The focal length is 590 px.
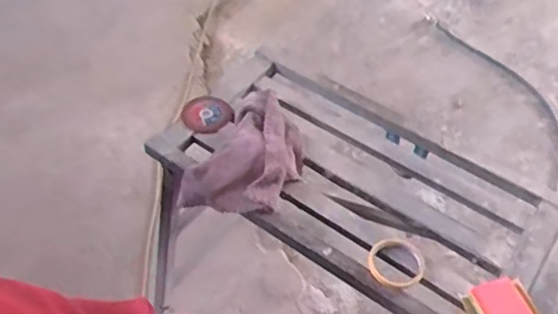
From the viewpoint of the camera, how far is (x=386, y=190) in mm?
1182

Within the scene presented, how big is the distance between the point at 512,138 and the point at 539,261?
120.8 centimetres

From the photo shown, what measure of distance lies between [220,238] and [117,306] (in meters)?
1.309

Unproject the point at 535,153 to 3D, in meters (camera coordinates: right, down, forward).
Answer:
(0.883, -0.012, 2.042)

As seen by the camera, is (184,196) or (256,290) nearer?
(184,196)

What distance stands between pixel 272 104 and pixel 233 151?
0.466ft

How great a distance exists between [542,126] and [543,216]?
1.182m

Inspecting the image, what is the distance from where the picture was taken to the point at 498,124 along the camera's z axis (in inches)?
83.84

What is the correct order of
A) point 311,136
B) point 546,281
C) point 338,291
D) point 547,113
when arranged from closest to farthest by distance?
1. point 546,281
2. point 311,136
3. point 338,291
4. point 547,113

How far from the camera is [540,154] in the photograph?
2036mm

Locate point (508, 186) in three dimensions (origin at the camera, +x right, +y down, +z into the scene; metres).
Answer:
(0.425, 0.055, 1.098)

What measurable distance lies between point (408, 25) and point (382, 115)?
4.402ft

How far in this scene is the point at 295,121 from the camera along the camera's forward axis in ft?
3.968

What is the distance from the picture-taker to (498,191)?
1.069 metres

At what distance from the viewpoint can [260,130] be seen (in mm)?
1133

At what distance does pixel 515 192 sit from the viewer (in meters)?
1.080

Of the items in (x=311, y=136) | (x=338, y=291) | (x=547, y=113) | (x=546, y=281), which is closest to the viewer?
(x=546, y=281)

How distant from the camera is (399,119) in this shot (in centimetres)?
119.6

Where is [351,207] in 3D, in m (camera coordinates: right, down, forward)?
(0.131, 0.092, 1.076)

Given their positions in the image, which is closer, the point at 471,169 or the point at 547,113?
the point at 471,169

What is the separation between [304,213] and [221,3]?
5.680 feet

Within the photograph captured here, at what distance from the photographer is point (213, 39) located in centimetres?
235.2

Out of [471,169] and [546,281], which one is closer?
[546,281]
